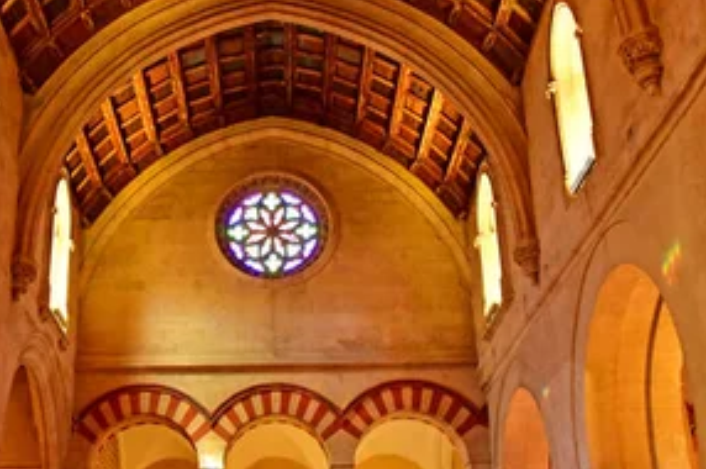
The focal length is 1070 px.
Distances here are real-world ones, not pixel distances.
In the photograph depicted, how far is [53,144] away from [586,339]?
6259mm

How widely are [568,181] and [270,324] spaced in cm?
598

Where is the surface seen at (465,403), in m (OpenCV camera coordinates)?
(1.55, 2.35, 15.39)

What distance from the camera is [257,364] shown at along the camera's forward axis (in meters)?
15.2

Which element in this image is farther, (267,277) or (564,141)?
(267,277)

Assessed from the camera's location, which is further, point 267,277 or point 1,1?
point 267,277

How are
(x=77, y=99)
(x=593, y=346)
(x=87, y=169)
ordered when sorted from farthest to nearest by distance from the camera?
1. (x=87, y=169)
2. (x=77, y=99)
3. (x=593, y=346)

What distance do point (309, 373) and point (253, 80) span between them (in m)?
4.38

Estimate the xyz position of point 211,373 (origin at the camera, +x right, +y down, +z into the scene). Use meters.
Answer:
(-2.01, 1.96, 15.18)

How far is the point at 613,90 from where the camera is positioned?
9.42m

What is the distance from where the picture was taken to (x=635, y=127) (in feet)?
28.9

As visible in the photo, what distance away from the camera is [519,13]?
12.0 meters

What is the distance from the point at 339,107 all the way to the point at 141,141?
301cm

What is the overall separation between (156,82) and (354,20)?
10.2 feet

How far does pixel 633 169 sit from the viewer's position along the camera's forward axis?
350 inches

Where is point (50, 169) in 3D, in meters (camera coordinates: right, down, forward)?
(-3.48, -0.75, 12.10)

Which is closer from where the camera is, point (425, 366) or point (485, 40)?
point (485, 40)

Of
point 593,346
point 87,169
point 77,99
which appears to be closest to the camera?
point 593,346

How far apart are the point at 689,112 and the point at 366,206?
891cm

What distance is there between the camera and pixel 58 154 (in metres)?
12.2

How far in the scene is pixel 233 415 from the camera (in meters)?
15.0

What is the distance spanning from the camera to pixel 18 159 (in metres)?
11.9

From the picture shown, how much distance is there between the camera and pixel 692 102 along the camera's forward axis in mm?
7754
